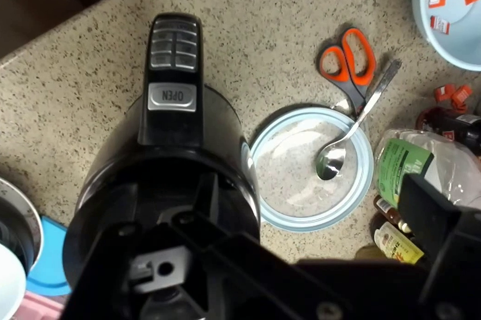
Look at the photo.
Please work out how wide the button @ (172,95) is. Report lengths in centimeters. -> 1.8 cm
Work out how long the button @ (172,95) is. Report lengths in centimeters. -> 3.0 cm
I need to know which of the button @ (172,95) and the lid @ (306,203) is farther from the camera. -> the lid
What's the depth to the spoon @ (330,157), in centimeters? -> 47.0 cm
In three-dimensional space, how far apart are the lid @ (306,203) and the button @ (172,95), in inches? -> 13.4 in
